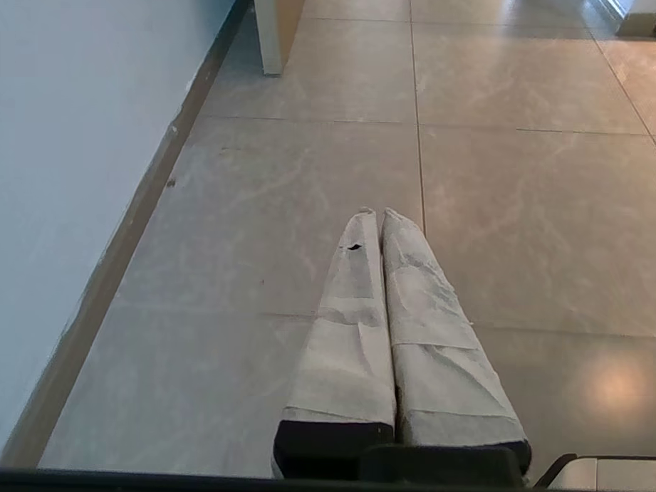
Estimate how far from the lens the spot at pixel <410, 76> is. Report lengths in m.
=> 1.42
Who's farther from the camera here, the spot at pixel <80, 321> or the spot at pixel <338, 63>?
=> spot at pixel <338, 63>
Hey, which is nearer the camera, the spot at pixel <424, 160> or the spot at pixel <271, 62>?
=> spot at pixel <424, 160>
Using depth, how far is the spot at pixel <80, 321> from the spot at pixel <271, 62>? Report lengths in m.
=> 0.94
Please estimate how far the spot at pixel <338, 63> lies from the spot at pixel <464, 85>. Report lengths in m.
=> 0.40
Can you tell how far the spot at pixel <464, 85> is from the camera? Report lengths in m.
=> 1.38
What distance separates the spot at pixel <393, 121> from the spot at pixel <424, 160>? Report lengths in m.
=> 0.18
